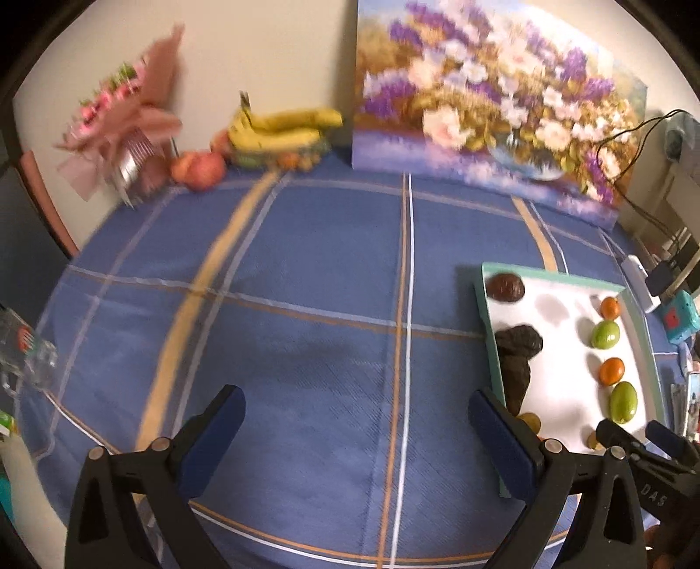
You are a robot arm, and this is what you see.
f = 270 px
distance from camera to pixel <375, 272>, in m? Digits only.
0.286
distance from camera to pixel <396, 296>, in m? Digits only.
0.269
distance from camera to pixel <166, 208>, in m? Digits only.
0.367
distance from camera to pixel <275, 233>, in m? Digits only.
0.317
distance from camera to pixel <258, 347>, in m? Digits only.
0.235
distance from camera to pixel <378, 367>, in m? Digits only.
0.228
